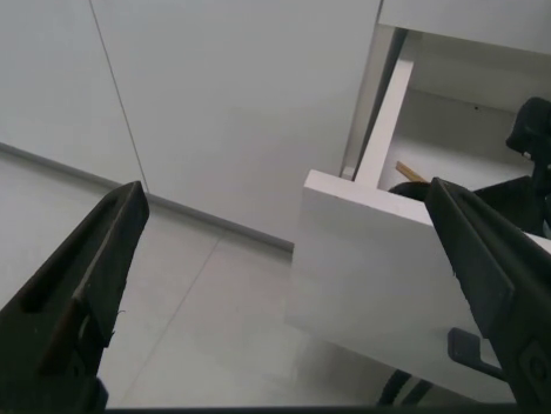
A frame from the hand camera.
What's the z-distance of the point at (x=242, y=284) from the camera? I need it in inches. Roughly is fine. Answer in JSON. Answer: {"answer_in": 29}
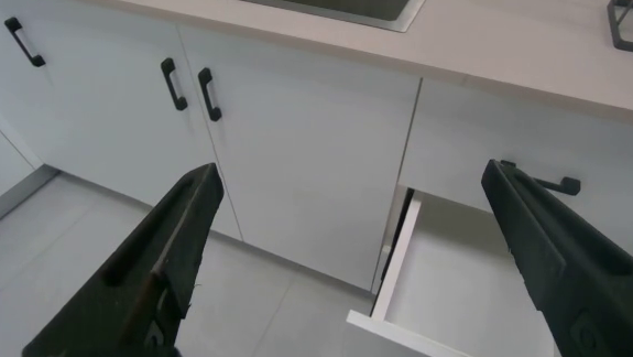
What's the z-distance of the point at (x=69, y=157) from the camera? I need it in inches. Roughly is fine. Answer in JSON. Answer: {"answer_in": 41}
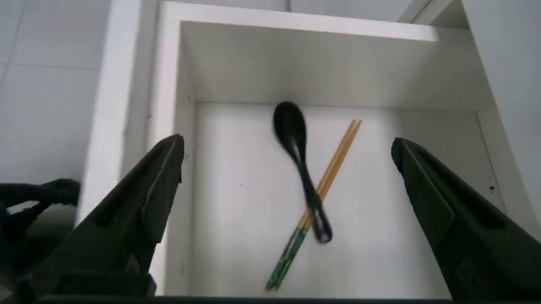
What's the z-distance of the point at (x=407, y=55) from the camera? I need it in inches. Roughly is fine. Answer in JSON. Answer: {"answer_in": 11}
